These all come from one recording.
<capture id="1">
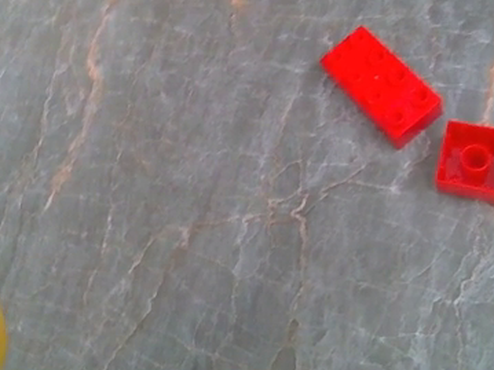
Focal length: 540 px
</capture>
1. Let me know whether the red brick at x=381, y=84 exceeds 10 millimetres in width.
yes
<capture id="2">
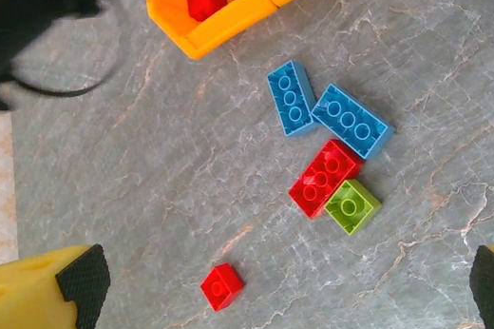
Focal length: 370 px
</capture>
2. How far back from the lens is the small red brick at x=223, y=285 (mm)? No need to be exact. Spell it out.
three hundred sixty-nine millimetres
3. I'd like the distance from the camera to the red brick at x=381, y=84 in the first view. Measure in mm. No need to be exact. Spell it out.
two hundred eighty-five millimetres
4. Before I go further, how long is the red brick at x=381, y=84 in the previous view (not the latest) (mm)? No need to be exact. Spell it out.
sixty-five millimetres
